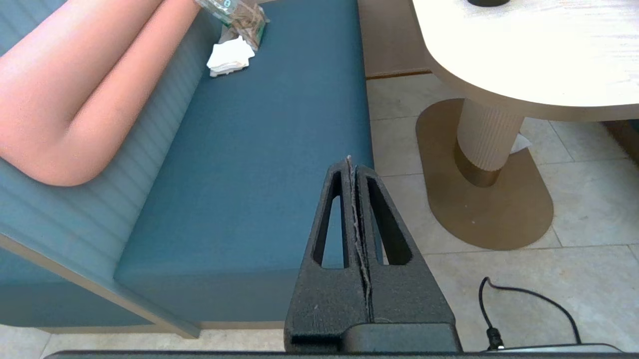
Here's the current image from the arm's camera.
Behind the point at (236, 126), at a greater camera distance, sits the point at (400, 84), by 27.9 inches.
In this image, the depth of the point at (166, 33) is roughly 31.1 inches.
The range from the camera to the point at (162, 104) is 31.9 inches.
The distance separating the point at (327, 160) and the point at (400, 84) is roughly 39.0 inches.
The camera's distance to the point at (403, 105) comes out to 56.2 inches.
